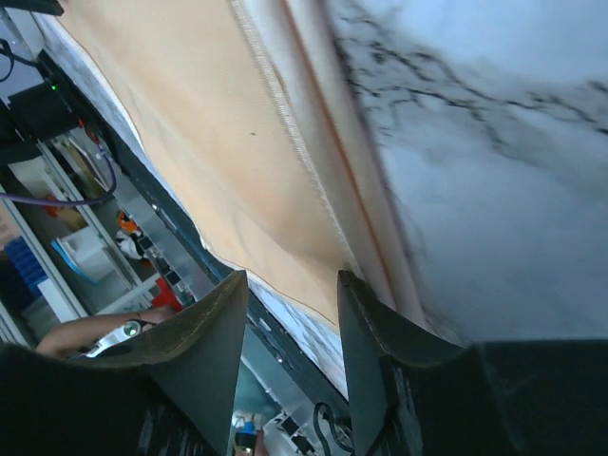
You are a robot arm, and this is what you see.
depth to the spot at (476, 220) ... 84 mm.
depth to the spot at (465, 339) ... 116 mm.
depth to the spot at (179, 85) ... 161 mm.
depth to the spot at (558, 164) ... 63 mm.
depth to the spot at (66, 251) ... 2055 mm.
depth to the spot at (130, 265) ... 2128 mm.
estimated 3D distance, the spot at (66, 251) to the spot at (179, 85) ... 2291 mm.
